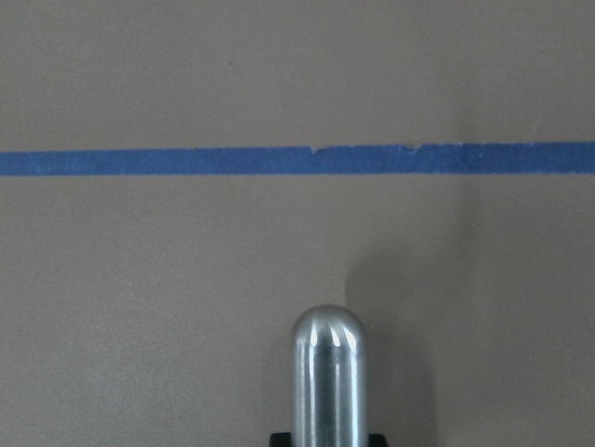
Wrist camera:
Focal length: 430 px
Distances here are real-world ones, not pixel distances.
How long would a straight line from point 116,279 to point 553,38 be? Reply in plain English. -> A straight line from point 116,279 to point 553,38 would be 176 mm long.
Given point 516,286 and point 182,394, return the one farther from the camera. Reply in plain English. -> As for point 516,286 and point 182,394, the farther away is point 182,394.
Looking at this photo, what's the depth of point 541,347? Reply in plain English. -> The range from the camera to point 541,347 is 144 mm.
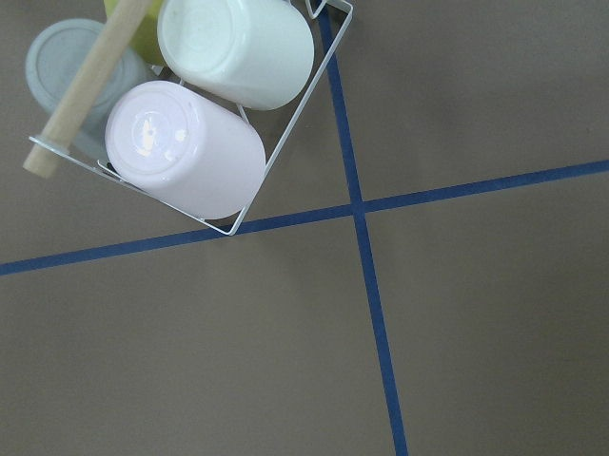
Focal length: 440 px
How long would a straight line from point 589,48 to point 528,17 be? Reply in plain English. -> A straight line from point 589,48 to point 528,17 would be 59 mm long.
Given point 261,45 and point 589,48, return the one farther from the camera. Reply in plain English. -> As for point 261,45 and point 589,48, the farther away is point 589,48.
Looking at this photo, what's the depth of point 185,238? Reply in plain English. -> The range from the camera to point 185,238 is 386 mm.
